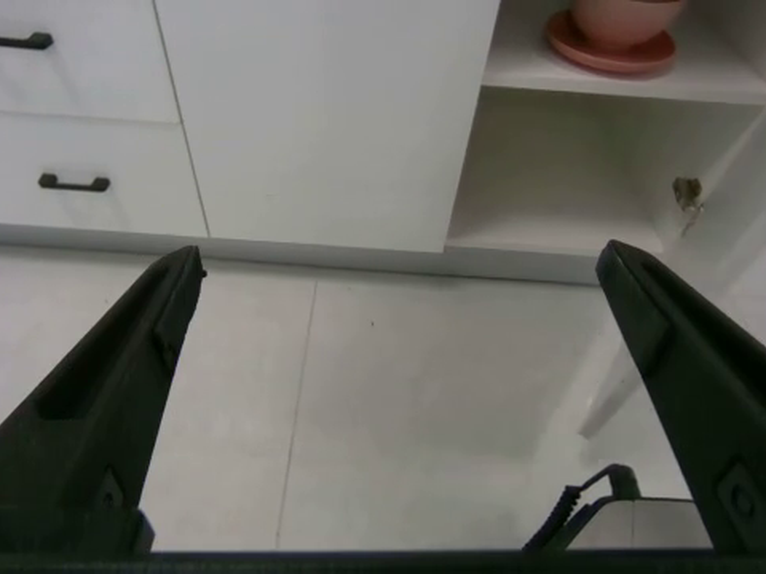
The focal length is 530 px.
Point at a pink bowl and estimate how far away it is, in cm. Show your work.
Location: (618, 23)
Edges: (578, 25), (667, 25)
Apparent size = 667 - 578 = 89 px
Actual size ≈ 10.6 cm
Distance = focal length × actual size / apparent size = 530 × 10.6 / 89 = 63.1 cm
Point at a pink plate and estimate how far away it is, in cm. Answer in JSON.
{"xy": [647, 58], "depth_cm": 64.9}
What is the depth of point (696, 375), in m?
0.094
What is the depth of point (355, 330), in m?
0.850
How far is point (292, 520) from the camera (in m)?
0.664
